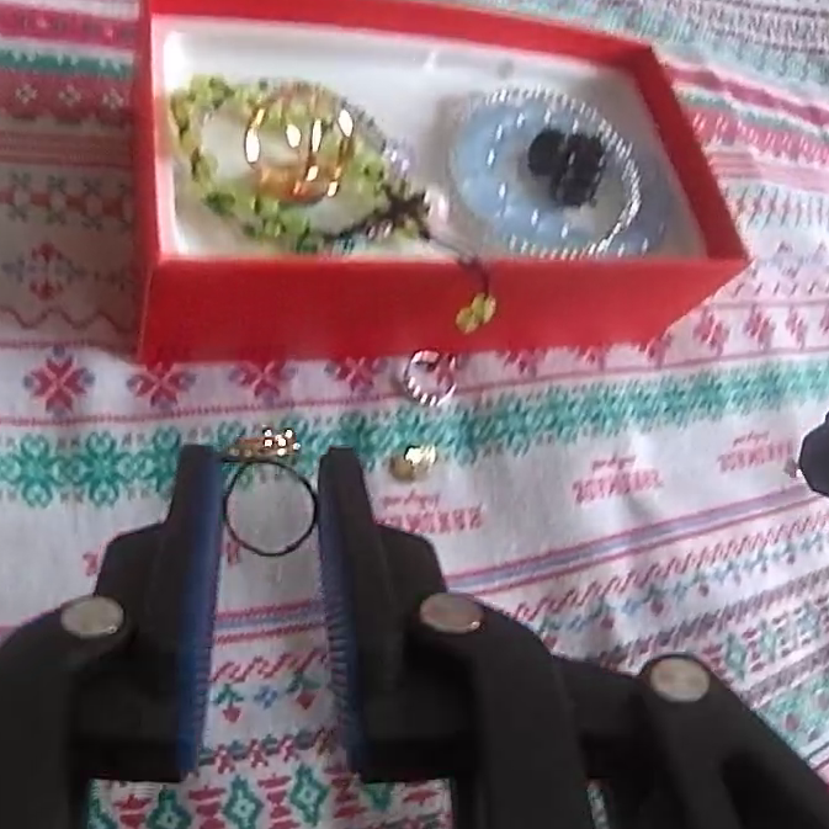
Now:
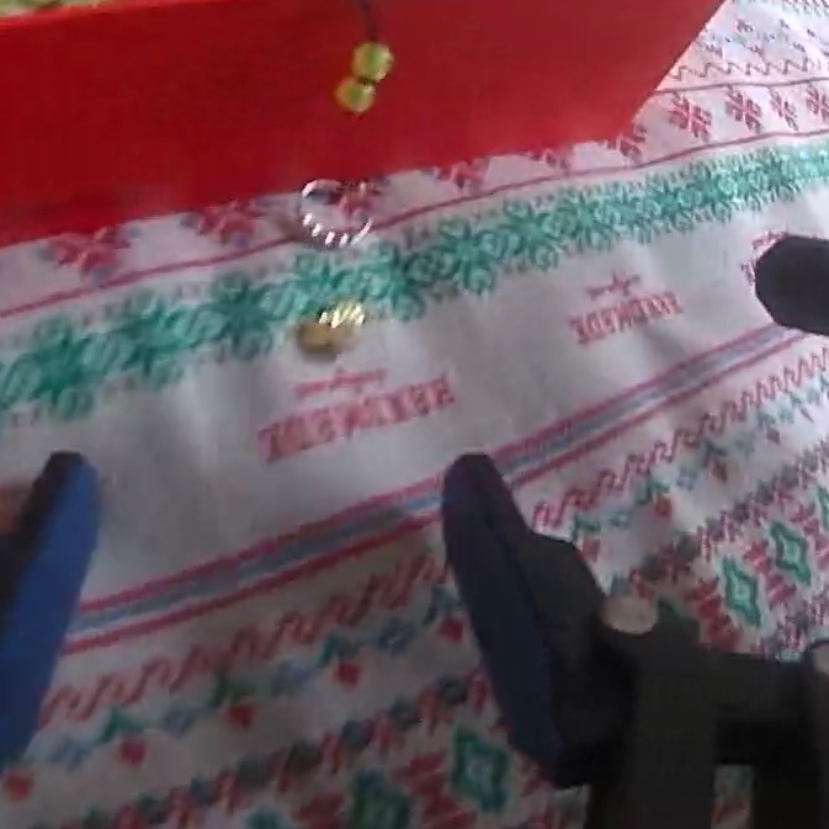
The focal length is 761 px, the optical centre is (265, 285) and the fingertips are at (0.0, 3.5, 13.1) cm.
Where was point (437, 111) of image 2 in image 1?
[517, 316]
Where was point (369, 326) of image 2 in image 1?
[437, 464]
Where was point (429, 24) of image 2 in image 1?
[524, 279]
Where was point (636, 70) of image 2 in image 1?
[670, 308]
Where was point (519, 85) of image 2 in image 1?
[579, 308]
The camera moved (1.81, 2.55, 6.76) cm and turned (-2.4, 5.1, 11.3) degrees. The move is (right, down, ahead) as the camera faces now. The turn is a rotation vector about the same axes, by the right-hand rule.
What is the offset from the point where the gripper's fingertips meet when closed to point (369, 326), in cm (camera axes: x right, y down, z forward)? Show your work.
Same point in image 1: (437, 464)
Lens distortion: too large to triangulate
Depth ≈ 14.8 cm
Right of the camera = (x - centre x) * depth / focal length = (369 - 265) * 14.8 / 761 = 2.0 cm
Down from the camera = (y - centre y) * depth / focal length = (326 - 285) * 14.8 / 761 = 0.8 cm
From the fingertips = (right, down, depth) - fingertips = (2.0, 0.8, 14.8) - (0.0, 3.5, 13.1) = (2.0, -2.7, 1.7) cm
If I closed now, would that point be between the fingertips? no
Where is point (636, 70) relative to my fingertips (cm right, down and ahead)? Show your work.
Same point in image 1: (670, 308)
Lens distortion: too large to triangulate
Depth ≈ 16.1 cm
Right of the camera ≈ 8.9 cm
Down from the camera ≈ -5.1 cm
From the fingertips = (right, down, depth) - fingertips = (8.9, -5.1, 16.1) - (0.0, 3.5, 13.1) = (8.9, -8.6, 3.0) cm
If I closed now, would that point be between the fingertips? no
